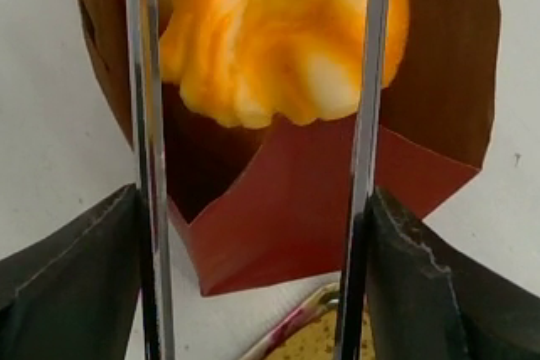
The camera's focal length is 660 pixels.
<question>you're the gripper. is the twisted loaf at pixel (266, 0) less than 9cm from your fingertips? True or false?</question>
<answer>True.</answer>
